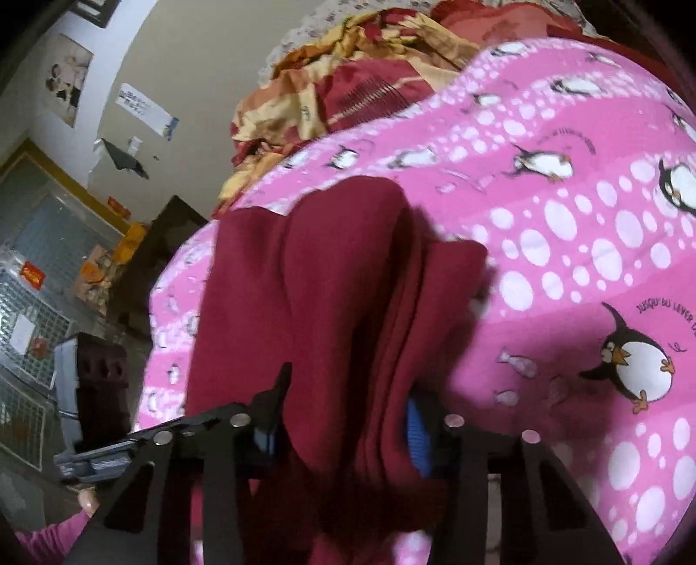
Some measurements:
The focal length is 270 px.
### depth check: the surface at <460, 413> beyond the surface at <455, 222>?
No.

### How far does the surface at <272, 173> lie from the point of view of this shot?
Around 16.2 inches.

### ok so the surface at <466, 377> and the surface at <251, 421>, which one is further away from the camera in this shot
The surface at <466, 377>.

### The surface at <141, 337> — depth?
Around 69.8 inches.

### How far does the camera sit from the surface at <325, 181>?
Around 11.6 inches.

### How far is the surface at <141, 337> located from the surface at <251, 421>?
Around 94.6 inches.

### Give an estimate of the distance between the surface at <272, 173> and the surface at <325, 181>.
Around 6.8 inches.

